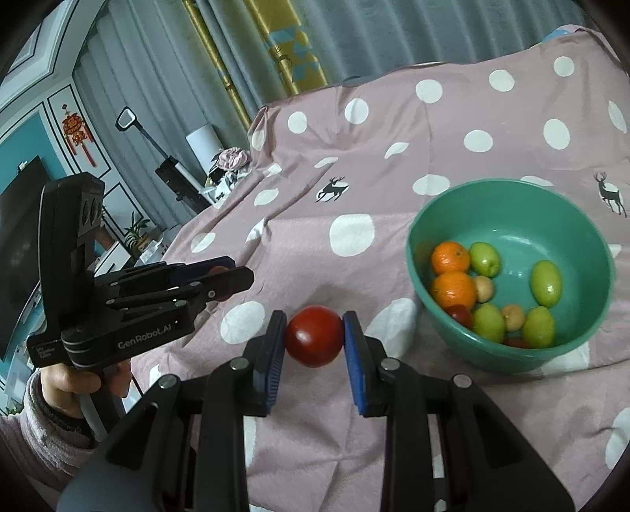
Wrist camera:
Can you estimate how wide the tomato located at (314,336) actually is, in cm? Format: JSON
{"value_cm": 2.8}
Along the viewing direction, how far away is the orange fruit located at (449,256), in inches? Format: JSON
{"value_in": 8.4}
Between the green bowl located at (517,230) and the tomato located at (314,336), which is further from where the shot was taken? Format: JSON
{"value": "green bowl"}
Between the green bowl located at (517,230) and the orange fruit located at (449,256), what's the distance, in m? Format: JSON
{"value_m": 0.109}
